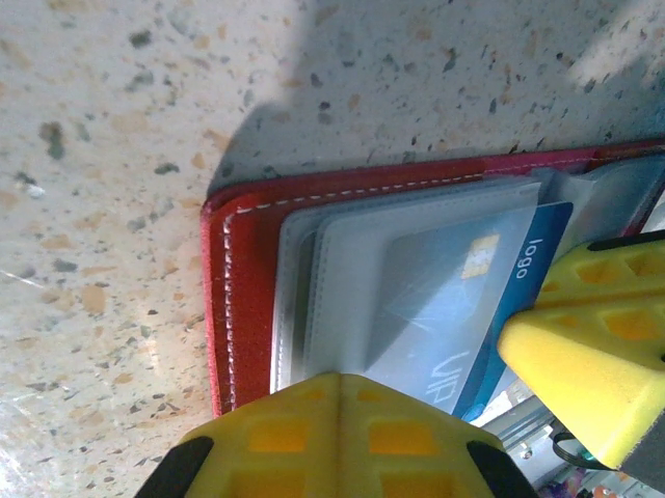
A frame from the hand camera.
closer one (the spot at <449, 59>, the spot at <367, 375>)	The spot at <449, 59>.
spatial distance the spot at <544, 158> to the spot at <470, 236>	0.029 m.
the spot at <560, 289> depth value	0.116 m.
distance the spot at <560, 289> to the spot at <367, 375>	0.064 m.
farther one between the spot at <504, 202> and the spot at <280, 467>	The spot at <504, 202>.
d(the spot at <504, 202>, the spot at <449, 59>)	0.034 m.
